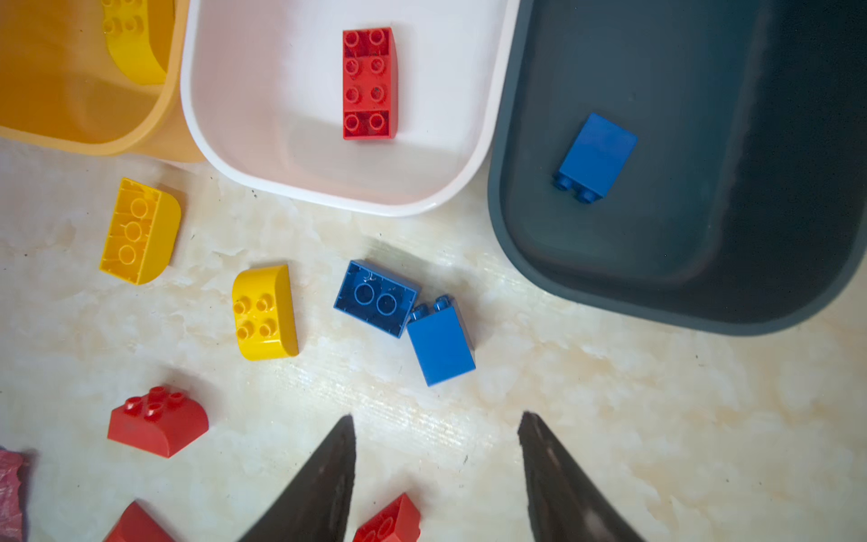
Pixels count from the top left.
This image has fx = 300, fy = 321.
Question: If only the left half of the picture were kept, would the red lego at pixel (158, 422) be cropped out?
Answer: no

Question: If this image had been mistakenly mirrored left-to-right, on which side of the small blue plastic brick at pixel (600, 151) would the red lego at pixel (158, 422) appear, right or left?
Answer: right

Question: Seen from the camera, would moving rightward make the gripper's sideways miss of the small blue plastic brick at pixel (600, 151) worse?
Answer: no

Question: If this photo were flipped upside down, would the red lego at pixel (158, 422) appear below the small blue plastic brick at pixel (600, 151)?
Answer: no

